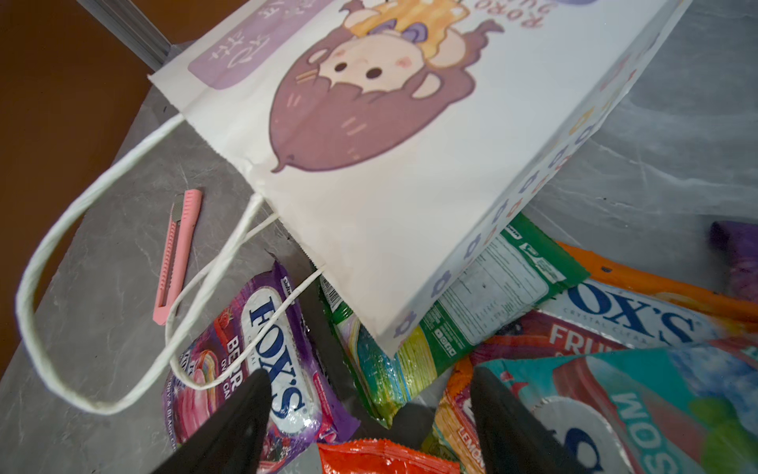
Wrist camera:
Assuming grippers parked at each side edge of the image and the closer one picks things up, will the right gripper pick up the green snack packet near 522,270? yes
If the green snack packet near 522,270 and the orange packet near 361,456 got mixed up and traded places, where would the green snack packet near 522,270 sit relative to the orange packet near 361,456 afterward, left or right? left
